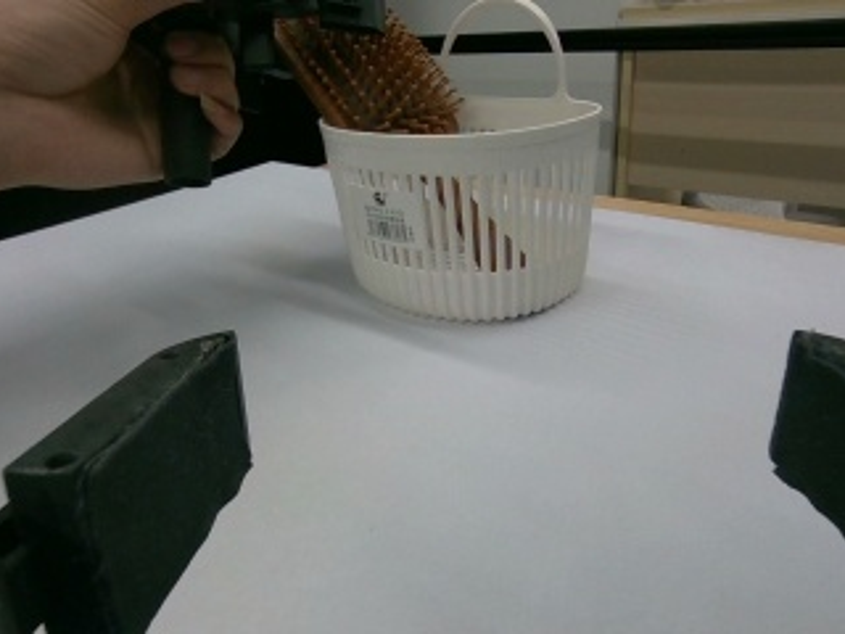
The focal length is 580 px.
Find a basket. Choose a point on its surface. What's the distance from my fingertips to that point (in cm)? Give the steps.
Where the fingertips would meet: at (503, 360), depth ~ 11.2 cm
Basket: at (481, 249), depth ~ 28.9 cm
Forward = object depth - fingertip depth = 28.9 - 11.2 = 17.7 cm
Right of the fingertips ~ 0.3 cm
Down from the fingertips ~ -4.3 cm
Distance = sqrt(forward**2 + right**2 + down**2) = sqrt(17.7**2 + 0.3**2 + (-4.3)**2) = 18.2 cm
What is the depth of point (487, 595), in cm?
16.8
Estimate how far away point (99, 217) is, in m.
0.531
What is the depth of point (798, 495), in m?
0.194
